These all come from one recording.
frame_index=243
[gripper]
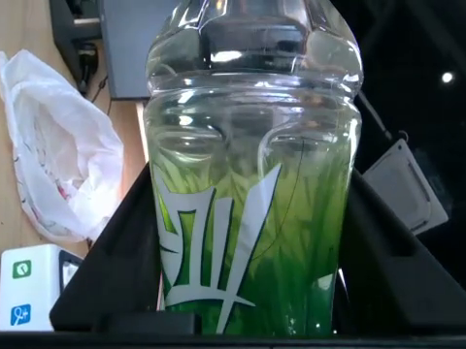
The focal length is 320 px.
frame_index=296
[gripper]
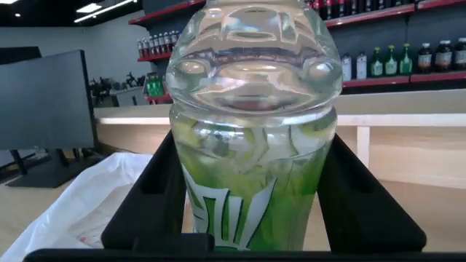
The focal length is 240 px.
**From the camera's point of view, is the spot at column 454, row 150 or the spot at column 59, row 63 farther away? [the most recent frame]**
the spot at column 59, row 63

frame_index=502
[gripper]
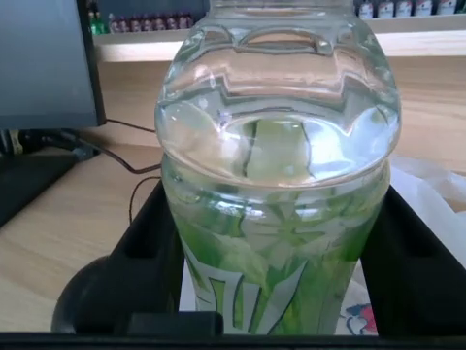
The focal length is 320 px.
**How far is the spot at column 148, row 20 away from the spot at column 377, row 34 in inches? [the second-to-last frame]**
77 inches

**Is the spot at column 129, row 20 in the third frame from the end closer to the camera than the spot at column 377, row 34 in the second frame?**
yes

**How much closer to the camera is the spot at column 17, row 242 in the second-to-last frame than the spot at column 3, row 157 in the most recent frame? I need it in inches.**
5 inches

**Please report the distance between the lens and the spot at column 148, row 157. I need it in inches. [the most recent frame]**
19 inches

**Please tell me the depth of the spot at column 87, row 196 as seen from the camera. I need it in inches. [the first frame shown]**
25 inches

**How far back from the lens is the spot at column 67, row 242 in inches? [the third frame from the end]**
20 inches

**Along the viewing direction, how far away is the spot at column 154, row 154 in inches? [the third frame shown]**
19 inches

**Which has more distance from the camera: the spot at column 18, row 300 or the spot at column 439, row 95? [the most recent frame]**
the spot at column 439, row 95

